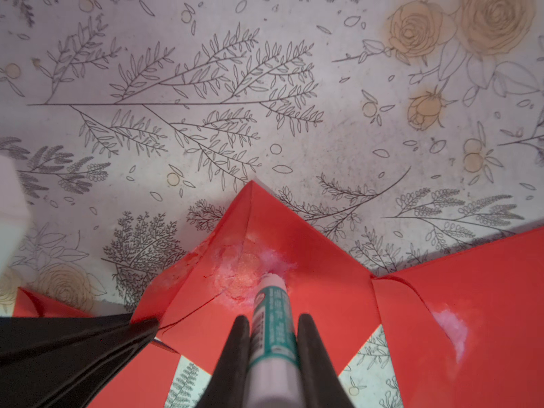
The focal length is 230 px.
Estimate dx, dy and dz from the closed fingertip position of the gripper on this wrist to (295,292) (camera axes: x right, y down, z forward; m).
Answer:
(0.012, -0.003, 0.034)

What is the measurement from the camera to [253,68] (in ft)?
0.379

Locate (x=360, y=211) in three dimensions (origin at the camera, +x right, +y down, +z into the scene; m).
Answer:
(0.049, 0.004, 0.127)

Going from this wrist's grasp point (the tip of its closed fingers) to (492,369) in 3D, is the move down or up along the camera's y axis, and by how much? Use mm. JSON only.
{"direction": "down", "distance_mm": 39}

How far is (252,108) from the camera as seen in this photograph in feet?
0.392

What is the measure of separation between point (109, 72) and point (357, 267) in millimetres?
167

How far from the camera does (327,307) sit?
0.131 meters

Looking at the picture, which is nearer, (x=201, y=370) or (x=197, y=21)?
(x=197, y=21)

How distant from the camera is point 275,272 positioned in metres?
0.129

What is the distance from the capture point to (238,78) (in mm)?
117

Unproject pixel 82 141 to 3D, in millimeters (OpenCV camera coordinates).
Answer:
(-105, -33, 126)

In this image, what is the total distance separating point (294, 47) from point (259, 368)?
0.417 feet

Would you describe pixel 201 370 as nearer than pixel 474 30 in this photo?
No

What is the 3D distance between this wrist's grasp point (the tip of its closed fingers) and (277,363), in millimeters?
30

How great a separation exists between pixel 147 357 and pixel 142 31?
0.174 meters

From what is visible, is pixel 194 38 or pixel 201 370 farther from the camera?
pixel 201 370

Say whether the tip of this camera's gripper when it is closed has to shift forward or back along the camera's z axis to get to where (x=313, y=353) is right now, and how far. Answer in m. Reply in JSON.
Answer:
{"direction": "back", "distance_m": 0.023}

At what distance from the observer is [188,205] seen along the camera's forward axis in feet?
0.431

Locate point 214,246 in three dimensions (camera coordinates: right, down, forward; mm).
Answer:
(-33, 22, 131)

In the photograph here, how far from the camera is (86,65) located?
11.9 centimetres

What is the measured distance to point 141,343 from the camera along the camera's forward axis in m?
0.123

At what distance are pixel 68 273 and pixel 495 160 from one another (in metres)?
0.251

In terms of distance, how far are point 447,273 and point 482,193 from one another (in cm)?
4.5

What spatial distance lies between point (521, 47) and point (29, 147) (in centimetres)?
26.6

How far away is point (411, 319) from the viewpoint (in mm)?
132
